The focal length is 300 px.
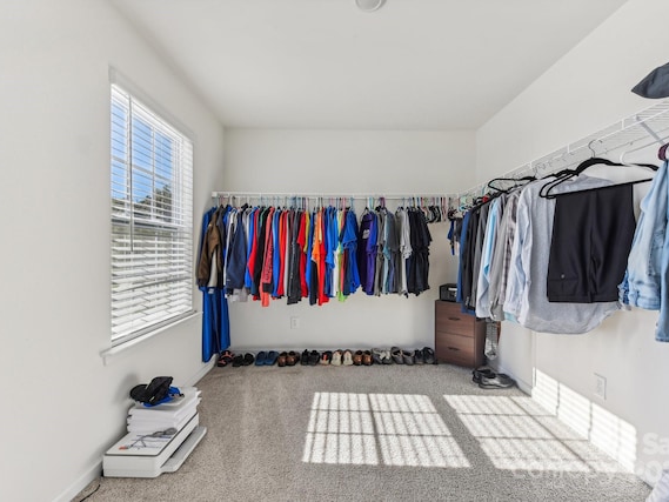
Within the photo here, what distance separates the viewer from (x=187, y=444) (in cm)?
180

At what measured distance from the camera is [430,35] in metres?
1.84

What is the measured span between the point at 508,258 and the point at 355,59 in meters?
1.68

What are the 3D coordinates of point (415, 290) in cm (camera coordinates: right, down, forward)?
(77, 38, 280)

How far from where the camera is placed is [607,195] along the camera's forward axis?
137cm

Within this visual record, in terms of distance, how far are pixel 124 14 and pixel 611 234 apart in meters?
2.86

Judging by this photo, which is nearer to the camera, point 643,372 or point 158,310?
point 643,372

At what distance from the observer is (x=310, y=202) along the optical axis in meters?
3.19

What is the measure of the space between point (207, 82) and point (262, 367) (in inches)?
104

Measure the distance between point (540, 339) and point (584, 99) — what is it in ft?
5.48

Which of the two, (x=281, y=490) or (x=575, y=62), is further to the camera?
(x=575, y=62)

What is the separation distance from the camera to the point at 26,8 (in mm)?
1247

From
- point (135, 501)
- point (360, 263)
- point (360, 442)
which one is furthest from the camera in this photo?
point (360, 263)

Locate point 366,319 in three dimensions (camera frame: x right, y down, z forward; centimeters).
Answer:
(36, 77, 335)

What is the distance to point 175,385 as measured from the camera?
7.92ft

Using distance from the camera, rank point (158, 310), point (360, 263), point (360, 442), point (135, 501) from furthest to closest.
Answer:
point (360, 263) > point (158, 310) > point (360, 442) > point (135, 501)

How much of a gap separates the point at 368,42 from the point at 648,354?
2340mm

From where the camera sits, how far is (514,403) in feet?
7.39

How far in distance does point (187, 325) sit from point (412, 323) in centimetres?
228

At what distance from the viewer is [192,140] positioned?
2608 mm

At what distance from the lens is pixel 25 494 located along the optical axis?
1.23 m

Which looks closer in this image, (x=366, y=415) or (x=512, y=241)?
(x=512, y=241)

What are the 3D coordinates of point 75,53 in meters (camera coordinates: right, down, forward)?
(-1.24, -0.95, 1.47)
